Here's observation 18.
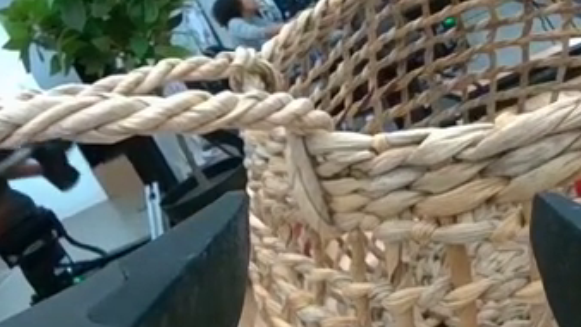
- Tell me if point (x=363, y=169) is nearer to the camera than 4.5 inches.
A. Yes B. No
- B
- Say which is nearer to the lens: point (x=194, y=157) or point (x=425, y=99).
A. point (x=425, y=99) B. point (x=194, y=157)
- A
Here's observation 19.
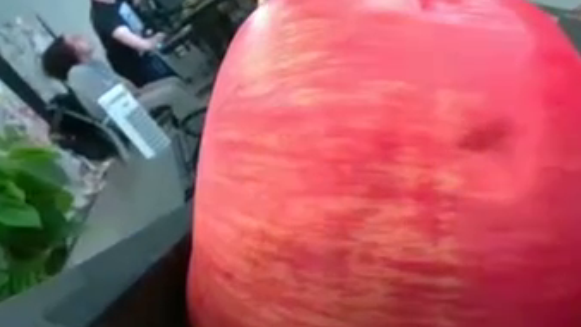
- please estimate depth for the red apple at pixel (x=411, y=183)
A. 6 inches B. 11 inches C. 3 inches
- C
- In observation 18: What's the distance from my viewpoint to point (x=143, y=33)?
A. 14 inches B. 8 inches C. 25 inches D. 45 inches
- C
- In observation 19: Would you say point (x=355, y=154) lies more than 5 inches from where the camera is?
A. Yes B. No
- B
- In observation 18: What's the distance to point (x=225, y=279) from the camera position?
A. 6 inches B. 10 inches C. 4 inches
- C
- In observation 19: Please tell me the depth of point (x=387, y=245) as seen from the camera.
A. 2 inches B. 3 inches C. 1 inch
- B
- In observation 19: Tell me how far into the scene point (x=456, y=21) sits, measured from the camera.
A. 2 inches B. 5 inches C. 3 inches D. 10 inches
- C
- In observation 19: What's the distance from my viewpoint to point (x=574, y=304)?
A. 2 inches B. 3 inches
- B
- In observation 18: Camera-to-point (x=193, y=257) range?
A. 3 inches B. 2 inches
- A
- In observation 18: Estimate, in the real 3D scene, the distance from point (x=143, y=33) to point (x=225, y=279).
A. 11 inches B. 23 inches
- B
